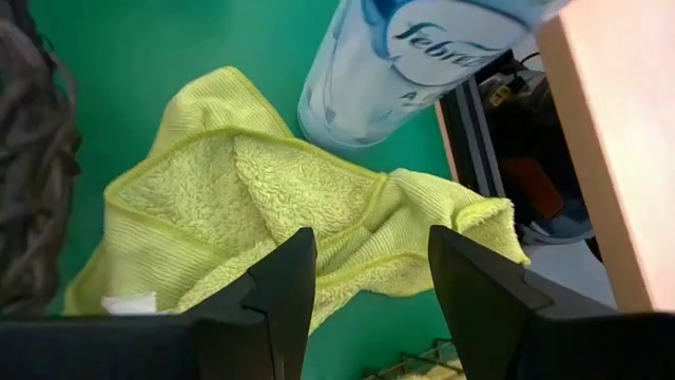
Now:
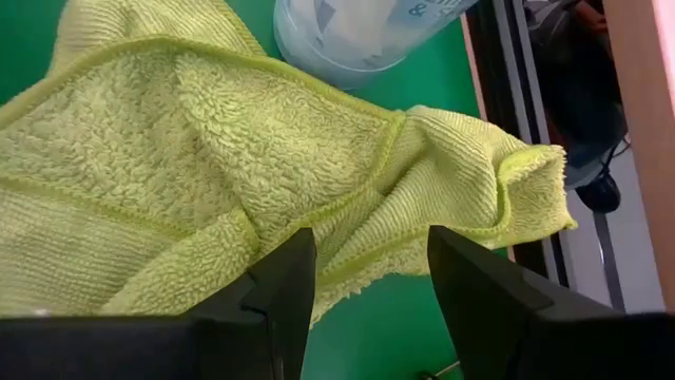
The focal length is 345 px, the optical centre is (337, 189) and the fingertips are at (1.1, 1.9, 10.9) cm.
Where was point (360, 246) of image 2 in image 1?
[353, 266]
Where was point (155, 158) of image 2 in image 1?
[215, 203]
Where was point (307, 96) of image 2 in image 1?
[319, 163]
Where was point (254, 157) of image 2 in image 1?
[282, 203]
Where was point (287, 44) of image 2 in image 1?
[307, 129]
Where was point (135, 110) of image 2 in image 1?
[206, 171]
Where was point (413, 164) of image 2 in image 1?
[394, 210]
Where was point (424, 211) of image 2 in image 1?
[400, 244]
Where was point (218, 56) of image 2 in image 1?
[262, 137]
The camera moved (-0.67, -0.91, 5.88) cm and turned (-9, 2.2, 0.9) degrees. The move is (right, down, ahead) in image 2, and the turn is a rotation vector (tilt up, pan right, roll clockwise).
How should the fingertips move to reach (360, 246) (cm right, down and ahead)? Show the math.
In image 1: (353, 266)
Lens distortion: small
With the camera's turn undone = (353, 266) rotated by (9, -2.2, -0.9) degrees = (340, 210)
Disparity in y = 210 − 246 = -36 px
Pixels from centre = 210 − 189 = 21 px
Depth = (focal length × move down − pixels from centre × move ahead) / disparity = (345 × (-0.91) − 21 × 5.88) / (-36) = (-313.95 − 123.48) / (-36) = -437.43 / (-36) = 12.2 cm
Right of the camera = (x − centre x) × depth / focal length = (360 − 337) × 12.2 / 345 = 0.8 cm
Down from the camera = (y − centre y) × depth / focal length = (246 − 189) × 12.2 / 345 = 2.0 cm
Offset = (right, down, depth) − fingertips = (0.8, 2.0, 12.2) − (1.1, 1.9, 10.9) = (-0.3, 0.1, 1.3) cm
Between the fingers? maybe
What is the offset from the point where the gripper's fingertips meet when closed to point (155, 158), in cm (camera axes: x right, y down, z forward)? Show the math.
In image 1: (215, 203)
Lens distortion: small
With the camera's turn undone = (215, 203) rotated by (9, -2.2, -0.9) degrees = (199, 150)
Disparity in x = 199 − 155 = 44 px
Pixels from centre = 199 − 337 = -138 px
Depth = (focal length × move right − pixels from centre × move ahead) / disparity = (345 × (-0.67) − (-138) × 5.88) / 44 = (-231.15 − (-811.44)) / 44 = 580.29 / 44 = 13.2 cm
Right of the camera = (x − centre x) × depth / focal length = (155 − 337) × 13.2 / 345 = -7.0 cm
Down from the camera = (y − centre y) × depth / focal length = (158 − 189) × 13.2 / 345 = -1.2 cm
Offset = (right, down, depth) − fingertips = (-7.0, -1.2, 13.2) − (1.1, 1.9, 10.9) = (-8.1, -3.1, 2.3) cm
Between the fingers? no
